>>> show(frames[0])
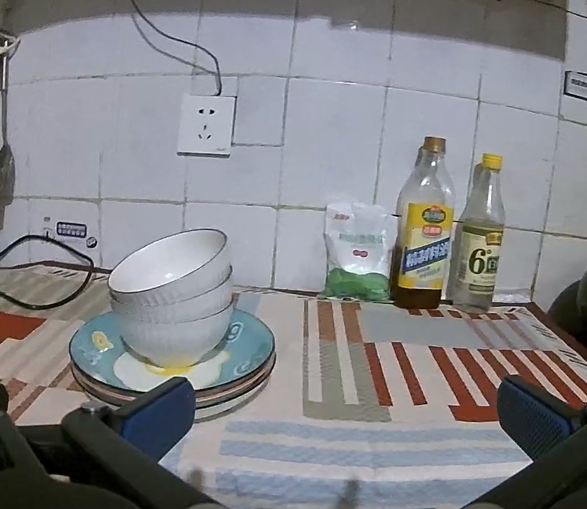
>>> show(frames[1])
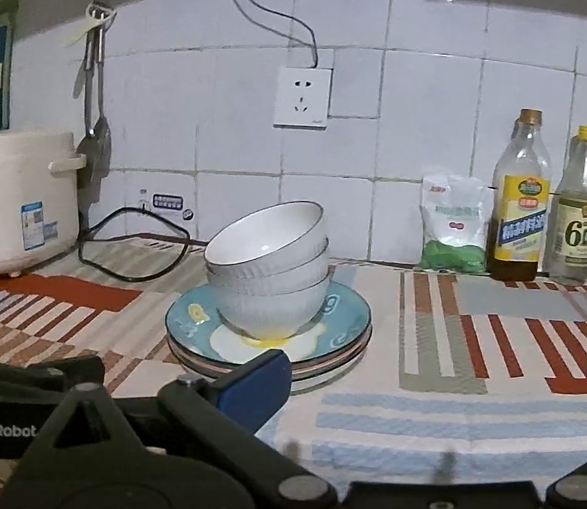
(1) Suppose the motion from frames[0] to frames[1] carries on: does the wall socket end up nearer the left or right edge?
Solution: right
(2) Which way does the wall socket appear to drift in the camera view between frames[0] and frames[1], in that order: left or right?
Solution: right
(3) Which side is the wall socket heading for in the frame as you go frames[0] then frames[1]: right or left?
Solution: right
